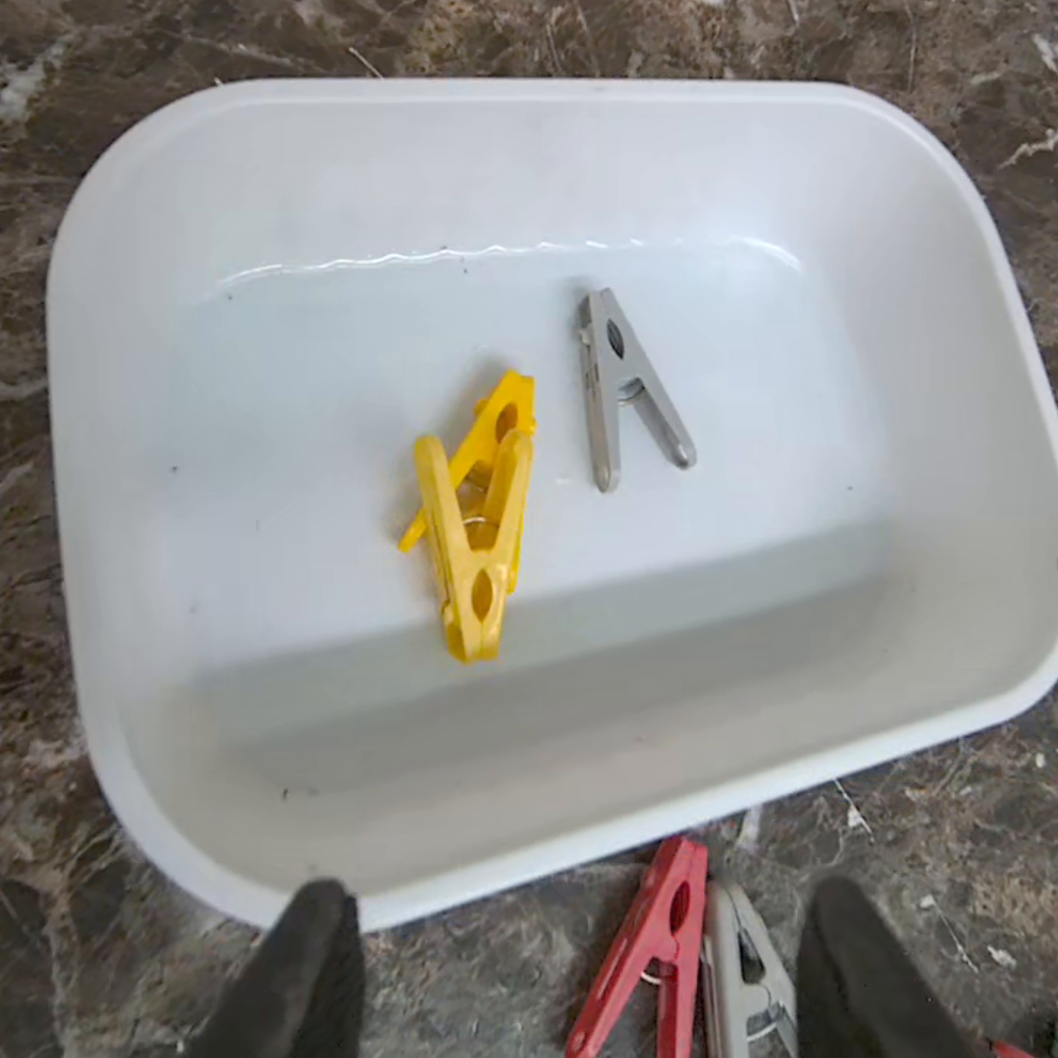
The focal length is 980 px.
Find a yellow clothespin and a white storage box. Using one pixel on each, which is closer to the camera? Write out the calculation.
Yellow clothespin: pixel (476, 517), depth ≈ 25.6 cm
White storage box: pixel (80, 419), depth ≈ 18.3 cm
Comparison: 18.3 < 25.6
Answer: white storage box
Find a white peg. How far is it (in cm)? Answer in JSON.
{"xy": [732, 1036], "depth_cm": 24.3}
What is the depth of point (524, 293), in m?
0.29
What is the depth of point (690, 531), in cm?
28.9
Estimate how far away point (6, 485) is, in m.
0.23
